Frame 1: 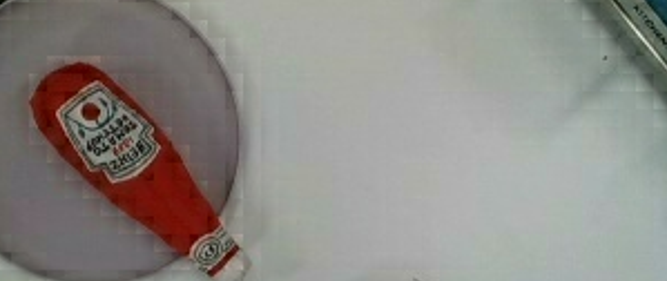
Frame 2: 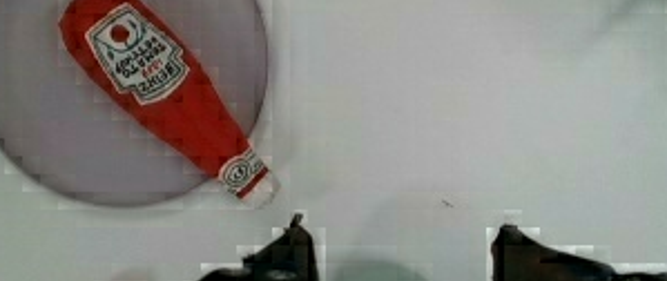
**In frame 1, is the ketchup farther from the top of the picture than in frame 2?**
yes

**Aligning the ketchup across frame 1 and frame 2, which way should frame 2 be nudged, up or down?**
down

